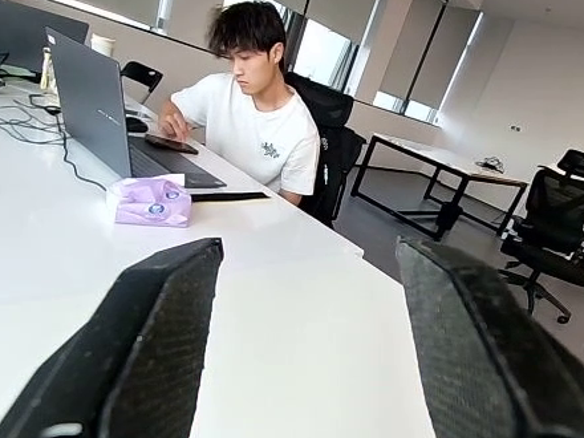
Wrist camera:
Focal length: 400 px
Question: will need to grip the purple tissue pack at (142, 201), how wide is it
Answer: About 76 millimeters.

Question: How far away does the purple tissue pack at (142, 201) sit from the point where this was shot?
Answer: About 646 millimeters.

